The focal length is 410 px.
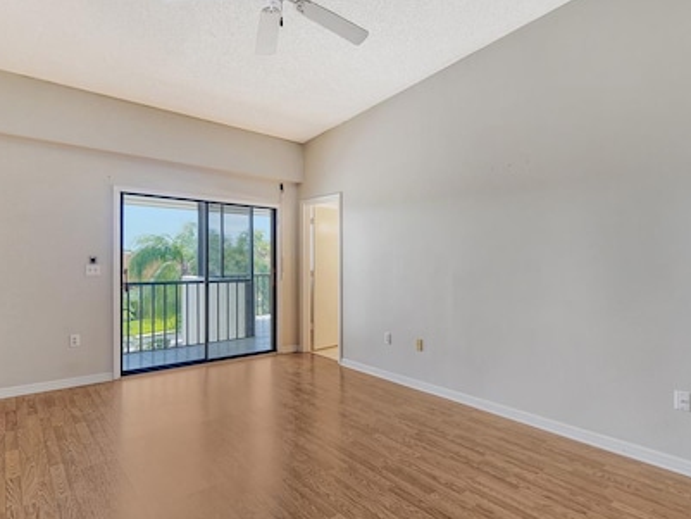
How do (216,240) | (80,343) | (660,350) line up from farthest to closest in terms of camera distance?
(216,240) > (80,343) > (660,350)

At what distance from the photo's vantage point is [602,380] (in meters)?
2.54

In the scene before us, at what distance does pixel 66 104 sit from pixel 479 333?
14.5ft

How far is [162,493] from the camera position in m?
2.24

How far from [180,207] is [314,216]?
1.69 m

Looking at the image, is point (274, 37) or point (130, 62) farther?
point (130, 62)

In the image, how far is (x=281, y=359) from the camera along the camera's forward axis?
5.38 m

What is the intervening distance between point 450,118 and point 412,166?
616 mm

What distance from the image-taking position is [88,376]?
14.6 feet

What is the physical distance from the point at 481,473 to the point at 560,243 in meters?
1.67

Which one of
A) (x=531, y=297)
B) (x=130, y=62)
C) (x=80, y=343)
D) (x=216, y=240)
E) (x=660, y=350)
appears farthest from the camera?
(x=216, y=240)

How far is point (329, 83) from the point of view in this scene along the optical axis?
404 centimetres

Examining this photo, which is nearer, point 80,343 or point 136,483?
point 136,483

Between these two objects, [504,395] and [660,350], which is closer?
[660,350]

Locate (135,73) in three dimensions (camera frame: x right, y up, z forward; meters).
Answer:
(-1.81, 1.63, 3.92)

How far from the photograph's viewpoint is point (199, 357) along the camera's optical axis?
5.27 m

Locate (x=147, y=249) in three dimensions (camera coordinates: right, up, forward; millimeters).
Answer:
(-2220, 101, 4968)

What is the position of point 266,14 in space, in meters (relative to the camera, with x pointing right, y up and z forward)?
(-0.43, 1.41, 2.50)

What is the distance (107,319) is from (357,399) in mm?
2809

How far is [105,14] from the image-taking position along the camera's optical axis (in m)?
3.08

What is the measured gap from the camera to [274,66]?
3708 mm

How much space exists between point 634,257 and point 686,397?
89 cm

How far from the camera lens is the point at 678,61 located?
226cm
